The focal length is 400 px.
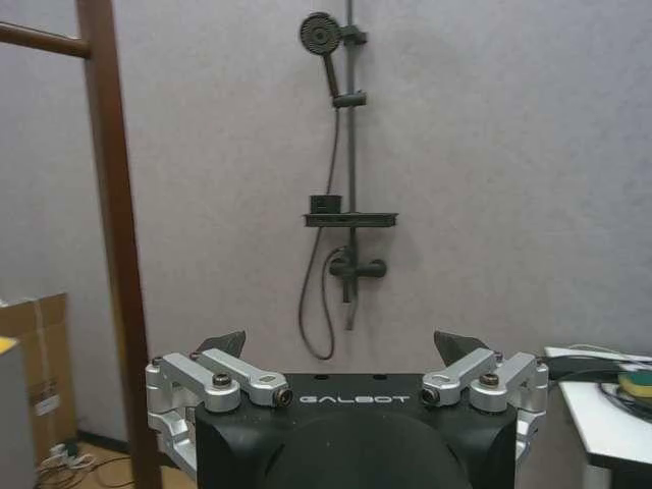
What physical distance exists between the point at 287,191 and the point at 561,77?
2.810ft

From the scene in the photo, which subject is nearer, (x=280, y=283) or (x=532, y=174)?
(x=532, y=174)

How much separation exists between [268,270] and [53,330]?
107.2cm

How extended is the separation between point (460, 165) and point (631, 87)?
0.455 m

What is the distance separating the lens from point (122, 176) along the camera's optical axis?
1.597ft

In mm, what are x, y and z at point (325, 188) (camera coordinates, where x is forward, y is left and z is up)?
(1309, -9, 194)

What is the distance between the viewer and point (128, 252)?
50.1cm

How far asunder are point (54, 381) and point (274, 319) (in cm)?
109.9

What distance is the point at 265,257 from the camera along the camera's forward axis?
1.409m

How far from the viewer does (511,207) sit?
1163 millimetres

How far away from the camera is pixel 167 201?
149.2 centimetres

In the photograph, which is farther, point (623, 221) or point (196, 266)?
point (196, 266)

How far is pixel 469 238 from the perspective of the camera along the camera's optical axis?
121.0cm

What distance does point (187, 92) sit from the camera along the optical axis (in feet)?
4.609

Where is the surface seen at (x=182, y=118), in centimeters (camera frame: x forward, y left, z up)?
(142.5, 50.0, 46.4)

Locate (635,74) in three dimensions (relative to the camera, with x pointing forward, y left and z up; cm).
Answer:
(103.4, -80.9, 45.0)

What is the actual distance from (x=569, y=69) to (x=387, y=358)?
996 mm

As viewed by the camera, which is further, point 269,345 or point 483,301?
point 269,345

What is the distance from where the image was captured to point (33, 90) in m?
1.747

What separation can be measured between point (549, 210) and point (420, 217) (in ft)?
1.182

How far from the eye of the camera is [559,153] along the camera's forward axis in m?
1.108
